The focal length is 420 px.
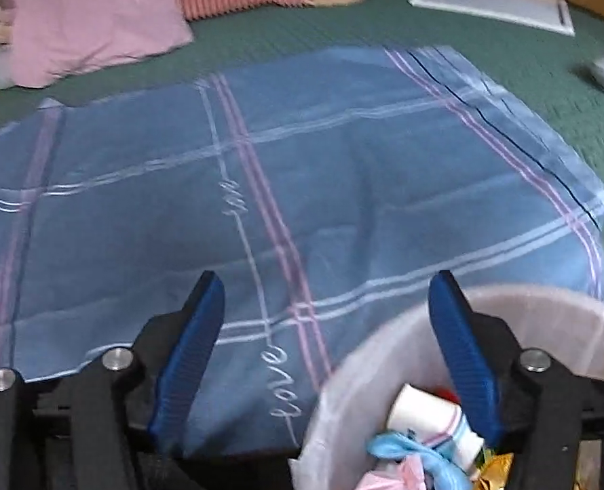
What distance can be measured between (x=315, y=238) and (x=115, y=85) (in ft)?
2.066

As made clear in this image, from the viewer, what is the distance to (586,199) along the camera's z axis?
1.426 ft

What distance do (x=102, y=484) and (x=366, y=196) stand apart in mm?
445

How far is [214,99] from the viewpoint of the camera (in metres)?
0.680

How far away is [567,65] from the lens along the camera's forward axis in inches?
27.95

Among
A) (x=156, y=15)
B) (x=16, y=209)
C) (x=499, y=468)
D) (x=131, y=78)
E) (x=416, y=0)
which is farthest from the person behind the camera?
(x=416, y=0)

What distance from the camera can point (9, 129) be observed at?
2.198 feet

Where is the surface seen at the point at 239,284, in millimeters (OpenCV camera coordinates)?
(-60, 39, 400)

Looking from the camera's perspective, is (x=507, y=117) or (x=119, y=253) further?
(x=507, y=117)

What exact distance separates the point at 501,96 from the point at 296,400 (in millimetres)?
579

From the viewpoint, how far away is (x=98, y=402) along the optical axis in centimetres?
7.0

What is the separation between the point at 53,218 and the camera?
48.8 cm

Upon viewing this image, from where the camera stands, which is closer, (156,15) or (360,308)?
(360,308)

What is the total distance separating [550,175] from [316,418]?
1.384 ft

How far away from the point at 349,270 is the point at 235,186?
0.633ft

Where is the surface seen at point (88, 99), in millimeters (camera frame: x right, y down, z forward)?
(-448, -282, 746)

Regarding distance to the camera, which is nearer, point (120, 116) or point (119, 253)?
point (119, 253)

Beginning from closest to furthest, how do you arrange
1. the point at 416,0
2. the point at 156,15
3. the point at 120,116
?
the point at 120,116, the point at 156,15, the point at 416,0

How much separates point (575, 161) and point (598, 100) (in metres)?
0.253

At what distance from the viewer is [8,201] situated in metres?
0.514

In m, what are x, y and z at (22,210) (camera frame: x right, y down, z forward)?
(-0.401, -0.032, 0.502)

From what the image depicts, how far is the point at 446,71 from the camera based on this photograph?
2.213ft

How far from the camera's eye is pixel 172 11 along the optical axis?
3.050 feet
